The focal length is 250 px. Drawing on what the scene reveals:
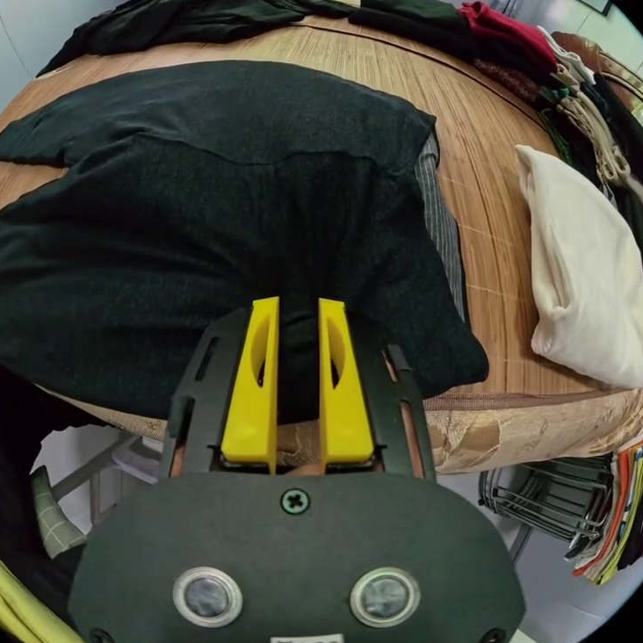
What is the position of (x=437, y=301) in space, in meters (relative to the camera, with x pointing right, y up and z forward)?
(0.085, 0.014, 0.170)

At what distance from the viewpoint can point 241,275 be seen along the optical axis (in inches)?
6.03

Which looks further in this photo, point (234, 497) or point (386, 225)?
point (386, 225)

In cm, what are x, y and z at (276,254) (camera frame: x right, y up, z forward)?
(-3.0, 4.5, 15.6)

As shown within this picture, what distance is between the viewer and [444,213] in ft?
0.646

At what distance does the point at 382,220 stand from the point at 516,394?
8.89 inches

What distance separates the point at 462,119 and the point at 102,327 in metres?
0.571

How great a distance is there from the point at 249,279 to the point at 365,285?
78 millimetres

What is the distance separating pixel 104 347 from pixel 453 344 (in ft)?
0.801

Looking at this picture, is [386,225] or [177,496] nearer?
[177,496]

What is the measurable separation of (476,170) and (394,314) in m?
0.296

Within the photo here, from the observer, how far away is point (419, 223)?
0.183 m

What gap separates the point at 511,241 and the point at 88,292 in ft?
1.457

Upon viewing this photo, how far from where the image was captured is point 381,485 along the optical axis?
0.162 feet

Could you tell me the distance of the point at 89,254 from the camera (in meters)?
0.134

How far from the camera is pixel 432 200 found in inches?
7.63

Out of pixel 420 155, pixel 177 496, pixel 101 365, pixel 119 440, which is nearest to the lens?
pixel 177 496

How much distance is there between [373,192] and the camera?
172mm

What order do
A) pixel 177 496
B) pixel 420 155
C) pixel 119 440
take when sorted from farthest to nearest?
1. pixel 119 440
2. pixel 420 155
3. pixel 177 496

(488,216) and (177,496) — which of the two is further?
(488,216)

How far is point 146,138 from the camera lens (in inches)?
5.28

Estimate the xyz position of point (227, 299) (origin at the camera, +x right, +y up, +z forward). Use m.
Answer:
(-0.060, 0.014, 0.148)

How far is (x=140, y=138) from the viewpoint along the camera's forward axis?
5.24 inches
